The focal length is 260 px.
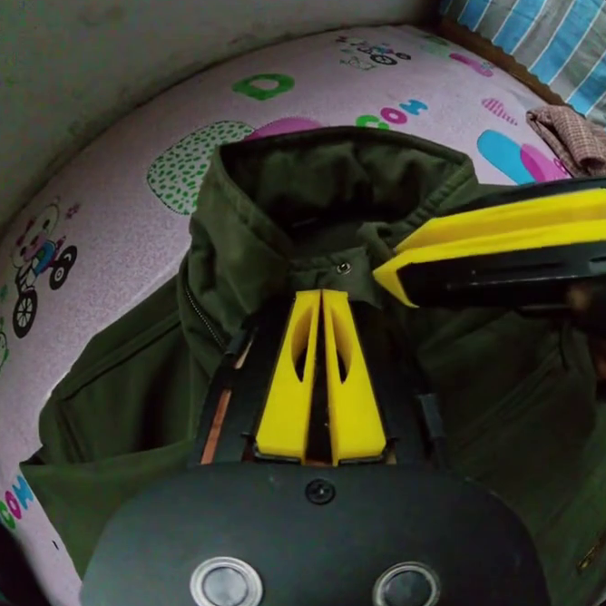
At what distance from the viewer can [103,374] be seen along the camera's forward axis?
15.6cm

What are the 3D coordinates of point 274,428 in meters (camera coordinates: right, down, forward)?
(-0.008, 0.035, 0.066)

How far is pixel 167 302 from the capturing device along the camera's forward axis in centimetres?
18.1

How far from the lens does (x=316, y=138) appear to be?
17.7cm

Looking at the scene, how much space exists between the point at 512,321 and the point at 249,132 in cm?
33.1

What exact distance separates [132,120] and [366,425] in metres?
0.504

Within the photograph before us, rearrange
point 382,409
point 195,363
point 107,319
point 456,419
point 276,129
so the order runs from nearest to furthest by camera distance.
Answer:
point 382,409 < point 456,419 < point 195,363 < point 107,319 < point 276,129

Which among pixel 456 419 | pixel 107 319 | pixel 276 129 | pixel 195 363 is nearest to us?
pixel 456 419

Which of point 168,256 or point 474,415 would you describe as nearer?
point 474,415

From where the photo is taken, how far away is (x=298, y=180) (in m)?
0.188

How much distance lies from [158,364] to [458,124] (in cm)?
49.0

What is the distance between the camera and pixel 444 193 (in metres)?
0.140

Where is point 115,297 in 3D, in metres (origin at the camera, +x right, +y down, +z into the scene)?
(-0.176, -0.005, 0.203)

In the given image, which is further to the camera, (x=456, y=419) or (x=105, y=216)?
(x=105, y=216)

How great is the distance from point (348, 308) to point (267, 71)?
0.472 meters

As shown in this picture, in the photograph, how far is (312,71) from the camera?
0.333 meters

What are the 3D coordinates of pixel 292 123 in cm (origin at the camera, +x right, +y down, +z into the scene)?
(-1.5, -22.5, 27.5)

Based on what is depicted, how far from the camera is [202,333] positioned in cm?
15.5

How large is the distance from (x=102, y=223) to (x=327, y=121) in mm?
302

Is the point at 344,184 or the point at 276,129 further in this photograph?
the point at 276,129

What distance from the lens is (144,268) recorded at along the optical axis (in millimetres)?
211

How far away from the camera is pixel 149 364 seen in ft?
0.535

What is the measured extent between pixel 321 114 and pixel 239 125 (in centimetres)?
10.9
